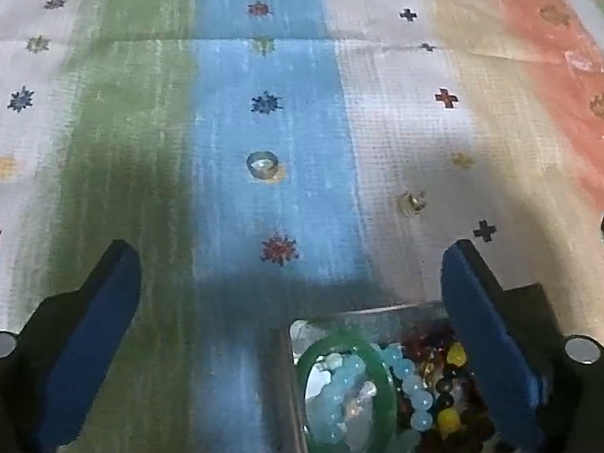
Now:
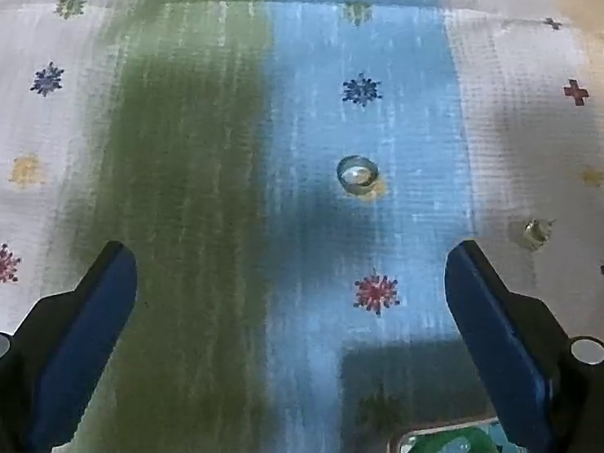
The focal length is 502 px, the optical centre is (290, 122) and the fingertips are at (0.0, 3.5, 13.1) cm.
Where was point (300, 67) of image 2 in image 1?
[219, 87]
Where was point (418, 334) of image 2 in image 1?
[315, 279]
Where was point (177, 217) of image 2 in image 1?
[124, 194]
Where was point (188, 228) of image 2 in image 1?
[133, 202]
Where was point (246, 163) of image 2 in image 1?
[176, 156]
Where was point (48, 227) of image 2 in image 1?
[23, 206]
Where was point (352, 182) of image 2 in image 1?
[258, 169]
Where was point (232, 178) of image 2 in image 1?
[166, 167]
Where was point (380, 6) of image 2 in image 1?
[282, 40]
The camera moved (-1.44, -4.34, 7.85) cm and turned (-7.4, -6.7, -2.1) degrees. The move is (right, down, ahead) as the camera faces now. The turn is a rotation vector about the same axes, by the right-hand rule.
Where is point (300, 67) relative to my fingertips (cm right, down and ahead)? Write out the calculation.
Same point in image 1: (219, 87)
Lens distortion: small
Without the rotation = (219, 87) rotated by (7.4, 6.7, 2.1) degrees = (280, 20)
Disparity in y = 20 - 67 = -47 px
Pixels from centre = 20 - 122 = -102 px
Depth = (focal length * move down - pixels from centre * move ahead) / disparity = (502 * (-4.34) - (-102) * 7.85) / (-47) = (-2178.68 - (-800.7)) / (-47) = -1377.98 / (-47) = 29.3 cm
Right of the camera = (x - centre x) * depth / focal length = (300 - 290) * 29.3 / 502 = 0.6 cm
Down from the camera = (y - centre y) * depth / focal length = (67 - 122) * 29.3 / 502 = -3.2 cm
Offset = (right, down, depth) - fingertips = (0.6, -3.2, 29.3) - (0.0, 3.5, 13.1) = (0.6, -6.7, 16.2) cm
Is that point where the fingertips would close? no
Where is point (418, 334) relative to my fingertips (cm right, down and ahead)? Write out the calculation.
Same point in image 1: (315, 279)
Lens distortion: too large to triangulate
Depth by eye ~ 21.9 cm
Right of the camera ~ 6.1 cm
Down from the camera ~ 10.1 cm
Offset = (right, down, depth) - fingertips = (6.1, 10.1, 21.9) - (0.0, 3.5, 13.1) = (6.1, 6.6, 8.8) cm
Is that point where the fingertips would close? no
